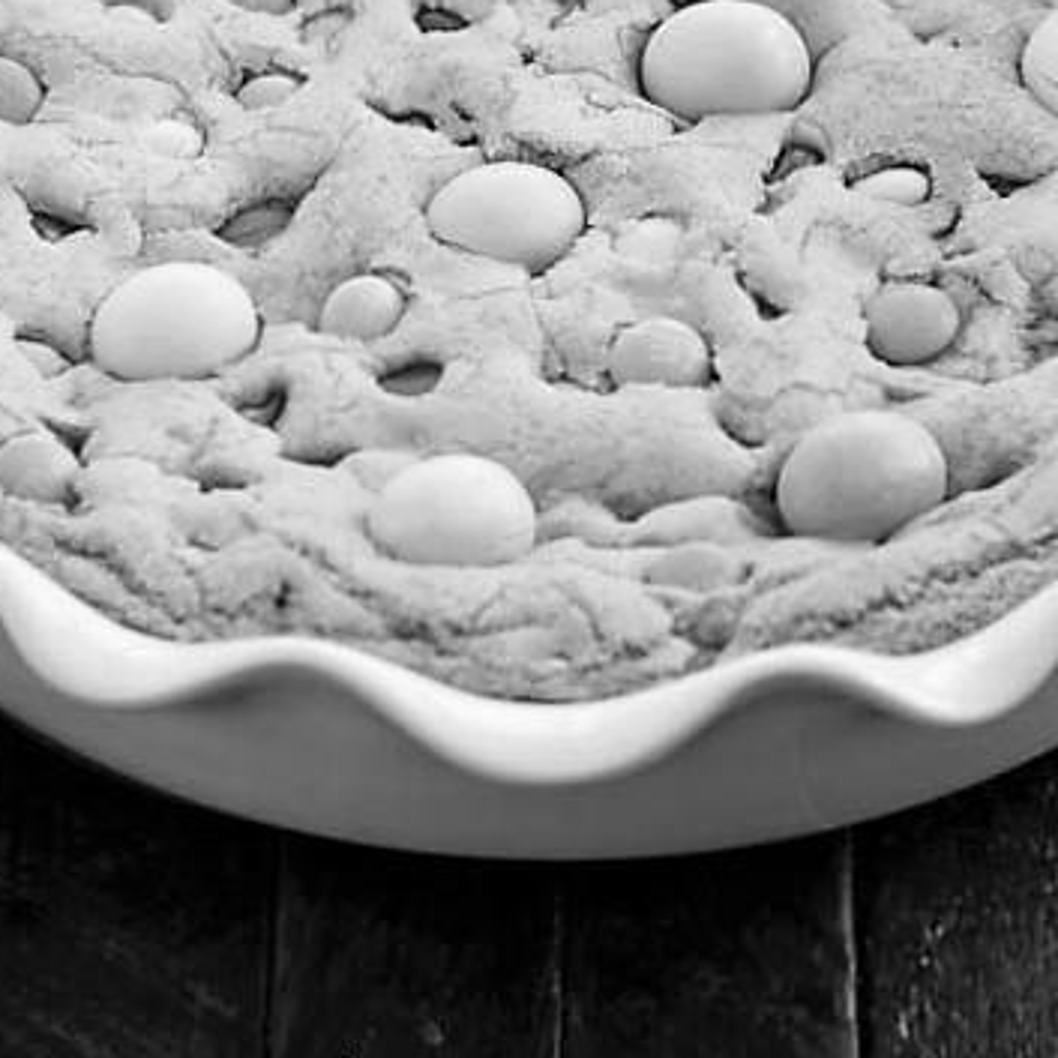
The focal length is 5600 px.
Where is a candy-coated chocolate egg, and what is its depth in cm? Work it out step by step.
Position in the image: (172, 322)
Endpoints: (91, 337), (253, 310)
Size in the image = sqrt((253 - 91)**2 + (337 - 310)**2) = 164 px
Physical size ~ 2.2 cm
Distance = focal length * physical size / size in the image = 5600 * 2.2 / 164 = 75.1 cm
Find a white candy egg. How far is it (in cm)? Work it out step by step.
Position in the image: (726, 61)
Endpoints: (642, 61), (810, 61)
Size in the image = 810 - 642 = 168 px
Physical size ~ 2.3 cm
Distance = focal length * physical size / size in the image = 5600 * 2.3 / 168 = 76.7 cm
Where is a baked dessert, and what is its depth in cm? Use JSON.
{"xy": [561, 157], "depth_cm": 76.8}
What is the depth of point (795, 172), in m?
0.769
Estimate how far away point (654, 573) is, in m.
0.706
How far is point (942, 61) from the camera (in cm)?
77.8
